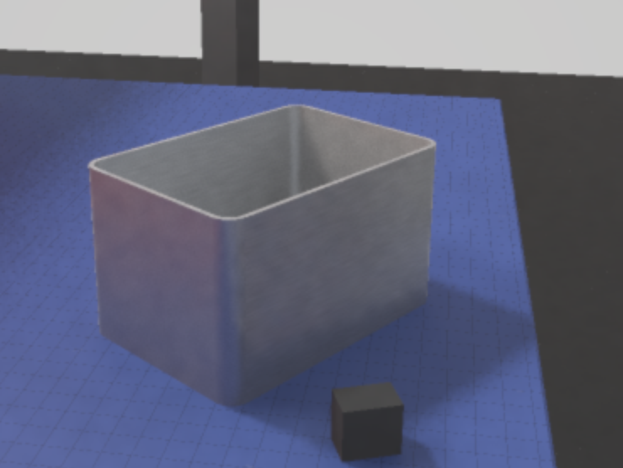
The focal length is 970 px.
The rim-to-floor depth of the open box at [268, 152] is 4.0 in.
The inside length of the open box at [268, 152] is 6.7 in.
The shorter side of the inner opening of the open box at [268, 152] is 4.6 in.
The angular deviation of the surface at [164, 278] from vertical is 0°.
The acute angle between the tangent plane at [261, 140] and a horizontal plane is 90°.
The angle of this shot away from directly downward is 66°.
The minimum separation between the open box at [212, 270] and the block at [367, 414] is 2.0 in.
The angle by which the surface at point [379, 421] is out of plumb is 0°.
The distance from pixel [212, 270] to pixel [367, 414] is 4.0 in.
